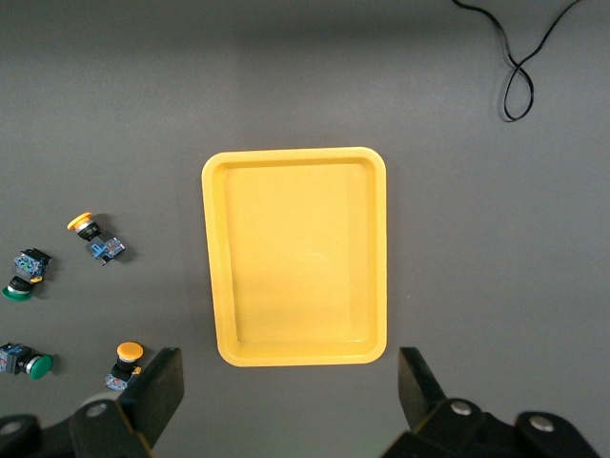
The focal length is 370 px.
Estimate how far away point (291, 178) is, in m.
0.556
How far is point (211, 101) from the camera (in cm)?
54.2
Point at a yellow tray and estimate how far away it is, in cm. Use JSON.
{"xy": [294, 257], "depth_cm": 57.9}
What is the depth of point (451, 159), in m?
0.547
